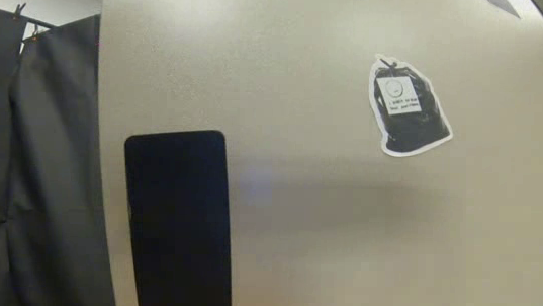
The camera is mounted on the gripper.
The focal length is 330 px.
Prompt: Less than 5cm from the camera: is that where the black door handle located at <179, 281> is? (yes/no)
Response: no

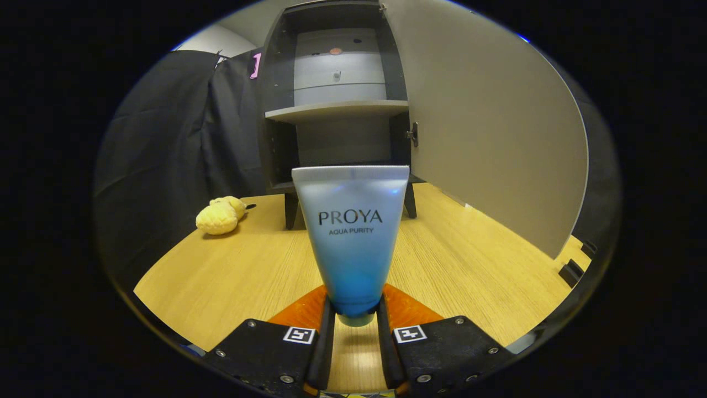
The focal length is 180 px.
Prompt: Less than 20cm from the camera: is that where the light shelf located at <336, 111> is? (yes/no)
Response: no

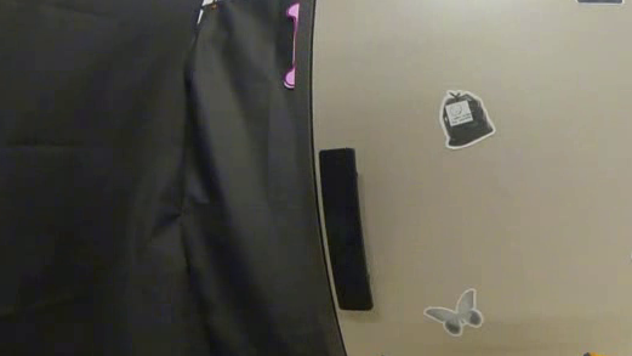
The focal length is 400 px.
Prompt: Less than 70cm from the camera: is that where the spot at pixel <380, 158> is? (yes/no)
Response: yes

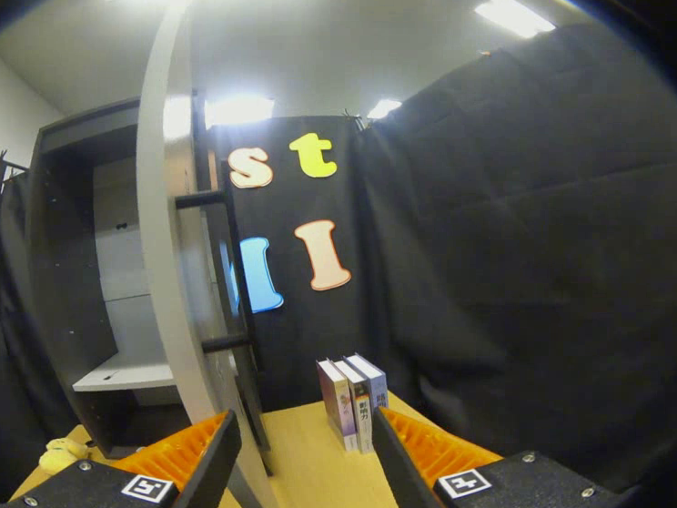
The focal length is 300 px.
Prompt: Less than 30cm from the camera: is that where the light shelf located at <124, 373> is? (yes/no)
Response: no

